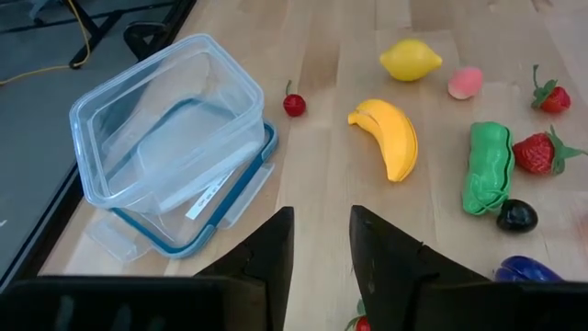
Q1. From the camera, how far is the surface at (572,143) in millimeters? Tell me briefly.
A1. 256 millimetres or so.

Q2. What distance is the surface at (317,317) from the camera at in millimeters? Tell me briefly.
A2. About 222 millimetres.

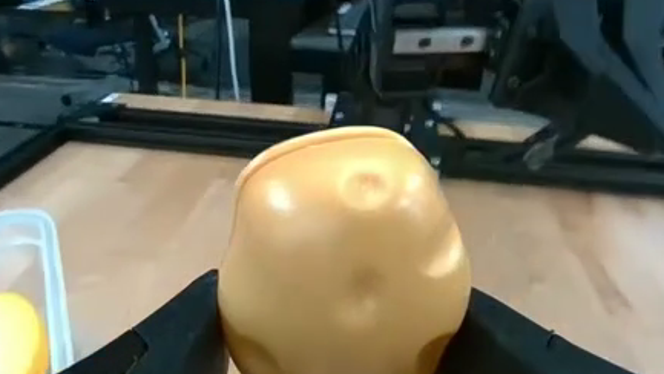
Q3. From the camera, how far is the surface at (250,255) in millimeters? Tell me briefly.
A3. 77 millimetres or so.

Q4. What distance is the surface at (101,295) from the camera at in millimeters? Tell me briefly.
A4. About 331 millimetres.

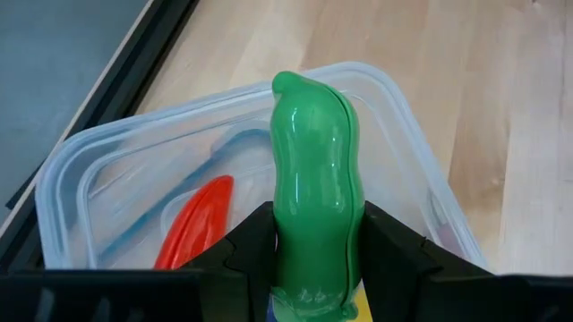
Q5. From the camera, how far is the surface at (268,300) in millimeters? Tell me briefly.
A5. 83 millimetres or so.

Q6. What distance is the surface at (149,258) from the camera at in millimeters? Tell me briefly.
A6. About 175 millimetres.

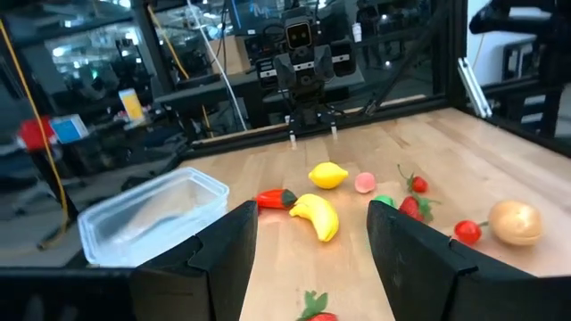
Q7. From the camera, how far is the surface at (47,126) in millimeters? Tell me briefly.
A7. 1955 millimetres or so.

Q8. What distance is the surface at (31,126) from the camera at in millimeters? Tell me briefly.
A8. About 2006 millimetres.

